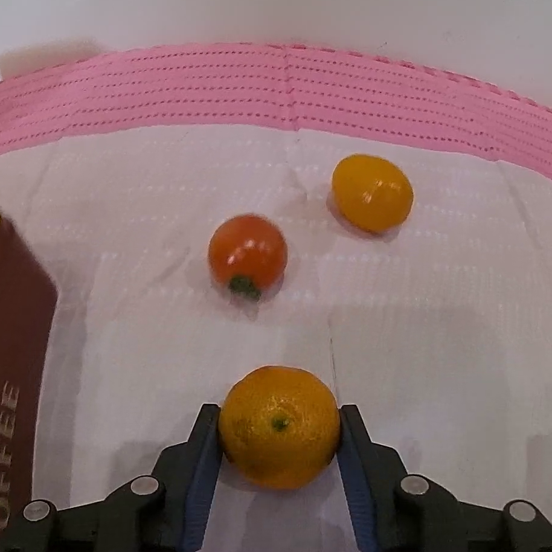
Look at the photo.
What's the minimum gripper opening that fits around the small red tomato at (247,248)? Round it. Answer: 3 cm.
Judging by the image, how wide do you think the orange at (277,417) is? Round it. Answer: 4 cm.
Tell me the distance between the camera and the orange at (277,417). Round it. Answer: 10 cm.
